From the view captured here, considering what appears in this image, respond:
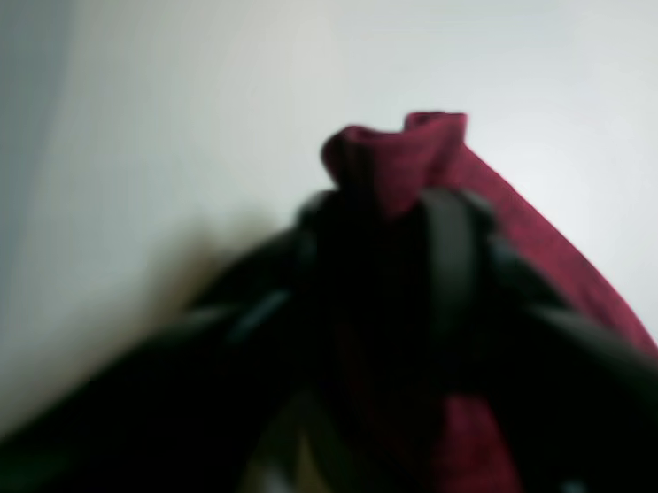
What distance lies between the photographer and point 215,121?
0.17m

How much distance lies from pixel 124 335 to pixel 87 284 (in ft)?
0.06

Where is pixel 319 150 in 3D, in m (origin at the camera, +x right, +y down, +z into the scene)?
(-0.003, -0.034, 0.172)

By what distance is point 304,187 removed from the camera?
6.62 inches

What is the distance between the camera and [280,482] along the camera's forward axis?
5.61 inches

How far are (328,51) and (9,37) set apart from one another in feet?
0.35

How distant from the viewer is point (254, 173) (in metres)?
0.17

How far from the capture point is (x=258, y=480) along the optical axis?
0.14 meters

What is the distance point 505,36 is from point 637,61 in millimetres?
61

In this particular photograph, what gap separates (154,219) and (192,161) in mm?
23

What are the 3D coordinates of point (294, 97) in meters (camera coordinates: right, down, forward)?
(-0.012, -0.053, 0.175)

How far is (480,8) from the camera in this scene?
0.19 metres

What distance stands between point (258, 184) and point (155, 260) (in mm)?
41

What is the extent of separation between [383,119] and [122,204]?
9.3cm

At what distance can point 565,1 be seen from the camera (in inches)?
7.72

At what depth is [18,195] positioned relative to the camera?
0.16 m

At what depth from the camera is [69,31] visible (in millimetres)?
174

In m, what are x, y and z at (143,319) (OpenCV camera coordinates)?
(-0.056, 0.023, 0.154)
